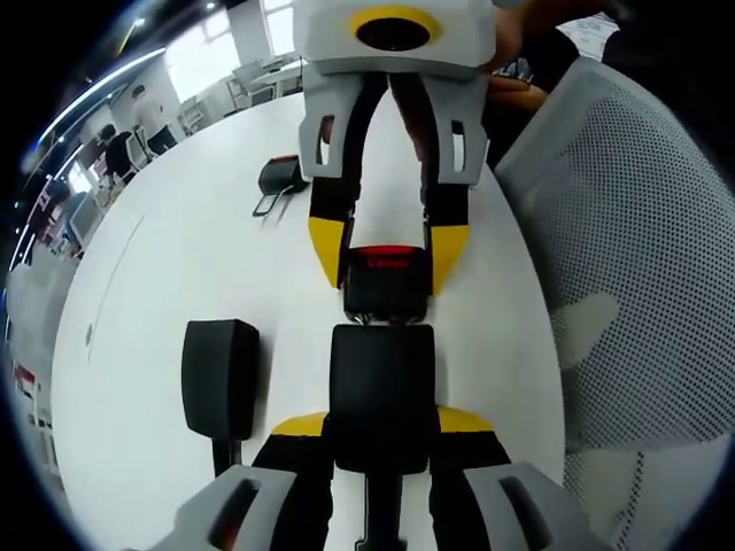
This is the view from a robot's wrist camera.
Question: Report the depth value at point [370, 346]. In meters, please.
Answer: About 0.108 meters.

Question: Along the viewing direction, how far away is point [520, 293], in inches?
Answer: About 6.0 inches.

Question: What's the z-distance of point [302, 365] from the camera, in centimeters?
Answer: About 14.0 centimeters.

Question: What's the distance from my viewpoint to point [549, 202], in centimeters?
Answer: About 16.2 centimeters.

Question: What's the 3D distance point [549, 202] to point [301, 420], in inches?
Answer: About 9.3 inches.

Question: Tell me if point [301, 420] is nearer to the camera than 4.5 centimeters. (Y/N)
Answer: N.

